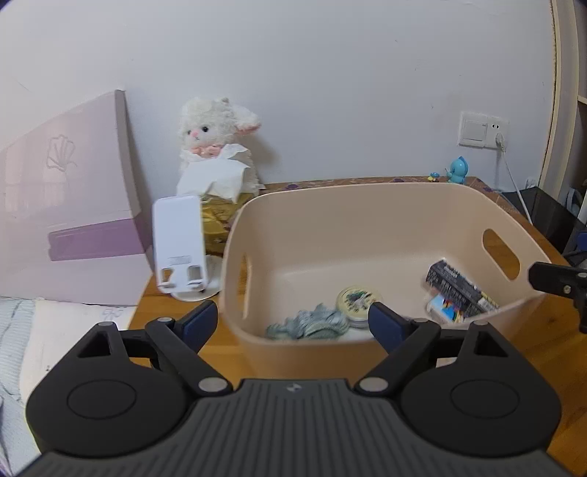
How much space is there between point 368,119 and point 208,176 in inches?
14.35

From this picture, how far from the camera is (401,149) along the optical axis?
1.923 ft

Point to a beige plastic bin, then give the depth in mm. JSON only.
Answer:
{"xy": [367, 206], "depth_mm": 325}

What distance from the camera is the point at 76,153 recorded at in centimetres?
47.0

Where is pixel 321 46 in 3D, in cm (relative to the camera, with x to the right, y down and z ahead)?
(5.4, -39.1, 45.4)

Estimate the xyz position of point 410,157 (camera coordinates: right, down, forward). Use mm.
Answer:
(279, -196, 597)

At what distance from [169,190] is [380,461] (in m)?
0.684

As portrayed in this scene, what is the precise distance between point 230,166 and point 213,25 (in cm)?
32.9

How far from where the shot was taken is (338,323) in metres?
0.257

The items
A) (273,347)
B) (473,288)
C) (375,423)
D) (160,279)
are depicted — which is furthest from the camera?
(160,279)

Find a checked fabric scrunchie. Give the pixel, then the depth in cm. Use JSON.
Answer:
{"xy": [308, 327], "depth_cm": 25.5}

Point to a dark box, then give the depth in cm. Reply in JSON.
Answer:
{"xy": [459, 288], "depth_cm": 26.1}

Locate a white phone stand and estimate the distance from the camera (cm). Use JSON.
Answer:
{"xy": [180, 242], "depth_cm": 31.4}

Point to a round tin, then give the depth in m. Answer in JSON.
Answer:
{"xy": [358, 299], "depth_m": 0.296}

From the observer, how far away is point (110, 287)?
0.626m

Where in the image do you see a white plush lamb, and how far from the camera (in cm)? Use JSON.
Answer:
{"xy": [217, 147], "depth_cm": 46.3}

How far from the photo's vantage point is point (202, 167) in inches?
16.92

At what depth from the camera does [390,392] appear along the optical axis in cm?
5.7

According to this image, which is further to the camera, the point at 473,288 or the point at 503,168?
the point at 503,168

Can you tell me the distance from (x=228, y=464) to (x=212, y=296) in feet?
1.083

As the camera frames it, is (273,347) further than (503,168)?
No

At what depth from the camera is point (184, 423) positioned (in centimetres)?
4.5

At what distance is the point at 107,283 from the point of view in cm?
61.9
